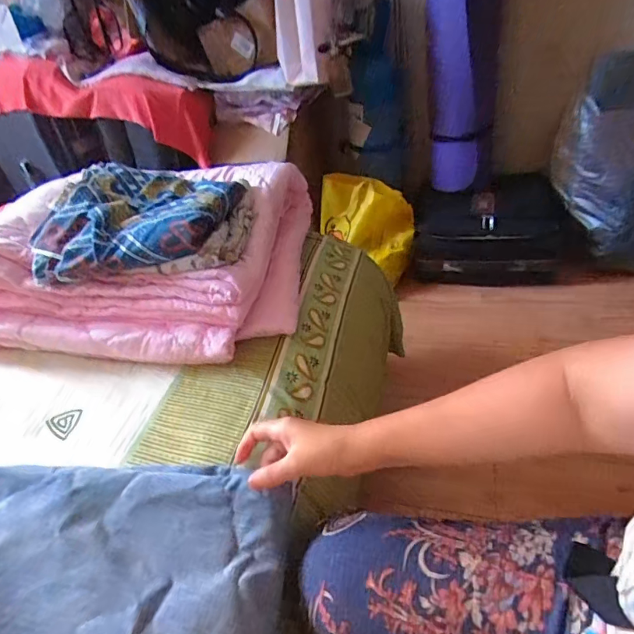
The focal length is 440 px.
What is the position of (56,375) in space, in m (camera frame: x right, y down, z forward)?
(-0.406, 0.091, 0.693)

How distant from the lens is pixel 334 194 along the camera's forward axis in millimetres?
1426

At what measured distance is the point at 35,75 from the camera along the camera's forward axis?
128.7 cm

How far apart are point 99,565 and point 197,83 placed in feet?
4.132

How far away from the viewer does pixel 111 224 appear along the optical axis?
0.649 meters

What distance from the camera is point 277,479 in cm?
45.3

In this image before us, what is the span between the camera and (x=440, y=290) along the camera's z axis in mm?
1457

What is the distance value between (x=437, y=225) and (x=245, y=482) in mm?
1115

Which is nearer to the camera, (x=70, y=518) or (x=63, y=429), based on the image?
(x=70, y=518)

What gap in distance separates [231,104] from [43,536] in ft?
3.988

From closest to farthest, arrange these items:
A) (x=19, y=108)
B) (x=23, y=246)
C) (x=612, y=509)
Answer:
(x=23, y=246) < (x=612, y=509) < (x=19, y=108)

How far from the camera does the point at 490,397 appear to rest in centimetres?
42.3

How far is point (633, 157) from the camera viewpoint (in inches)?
49.44

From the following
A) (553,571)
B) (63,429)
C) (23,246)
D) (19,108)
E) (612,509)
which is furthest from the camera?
(19,108)

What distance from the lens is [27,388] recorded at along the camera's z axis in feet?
2.229

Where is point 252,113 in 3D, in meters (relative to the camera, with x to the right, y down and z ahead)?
(-0.187, -0.585, 1.283)

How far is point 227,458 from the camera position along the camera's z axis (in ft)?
1.798

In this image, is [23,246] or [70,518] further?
[23,246]

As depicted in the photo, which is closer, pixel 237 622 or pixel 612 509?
pixel 237 622

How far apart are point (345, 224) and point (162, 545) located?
1.197 meters

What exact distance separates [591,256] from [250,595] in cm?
135.1

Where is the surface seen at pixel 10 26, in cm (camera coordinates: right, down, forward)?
(-89.3, -84.7, 129.7)

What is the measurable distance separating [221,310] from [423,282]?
0.975 metres
